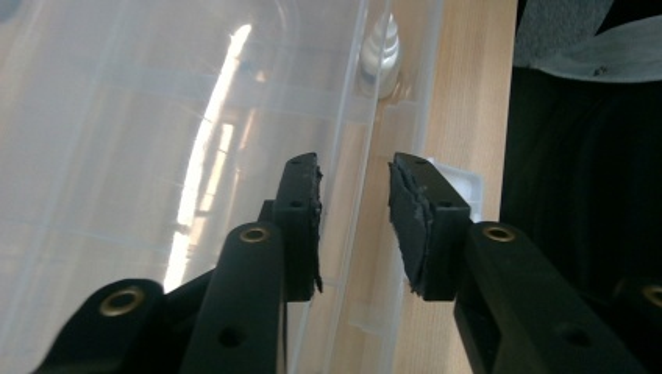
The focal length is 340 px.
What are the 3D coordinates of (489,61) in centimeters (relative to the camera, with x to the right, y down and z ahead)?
(14.1, -11.0, 29.5)

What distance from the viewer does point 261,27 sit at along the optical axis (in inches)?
12.64

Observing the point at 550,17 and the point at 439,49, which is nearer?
the point at 439,49

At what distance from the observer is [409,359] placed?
0.251m

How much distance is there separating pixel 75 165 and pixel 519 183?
0.407 metres

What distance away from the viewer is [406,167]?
103 mm

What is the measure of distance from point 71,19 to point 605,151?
1.654ft

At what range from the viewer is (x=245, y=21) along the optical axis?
0.324 m

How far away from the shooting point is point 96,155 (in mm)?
307

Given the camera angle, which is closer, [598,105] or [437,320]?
[437,320]

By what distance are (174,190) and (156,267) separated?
0.065 metres

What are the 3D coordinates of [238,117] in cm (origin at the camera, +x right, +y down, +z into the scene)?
(-8.2, -6.2, 30.3)

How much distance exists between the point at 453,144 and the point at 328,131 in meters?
0.106

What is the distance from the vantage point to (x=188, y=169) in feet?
0.971

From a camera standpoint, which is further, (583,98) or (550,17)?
(550,17)

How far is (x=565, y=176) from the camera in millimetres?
273

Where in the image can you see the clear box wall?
[355,117]

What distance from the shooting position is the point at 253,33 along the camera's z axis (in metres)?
0.320
